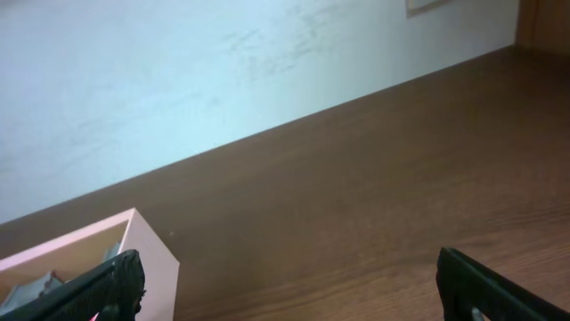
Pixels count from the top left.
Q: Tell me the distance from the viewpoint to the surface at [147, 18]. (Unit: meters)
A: About 0.501 m.
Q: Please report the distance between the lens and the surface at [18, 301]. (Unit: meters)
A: About 0.316 m.
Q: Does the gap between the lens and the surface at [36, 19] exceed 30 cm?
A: Yep.
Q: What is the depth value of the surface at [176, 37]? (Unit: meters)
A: About 0.522 m.
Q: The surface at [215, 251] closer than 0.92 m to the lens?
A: Yep.
